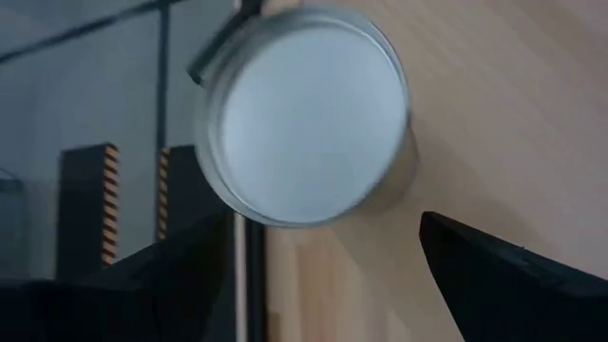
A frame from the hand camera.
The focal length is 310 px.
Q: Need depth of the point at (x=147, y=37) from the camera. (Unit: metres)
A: 1.63
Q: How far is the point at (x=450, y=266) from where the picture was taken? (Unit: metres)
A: 0.09
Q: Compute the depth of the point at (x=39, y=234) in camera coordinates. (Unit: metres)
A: 1.81
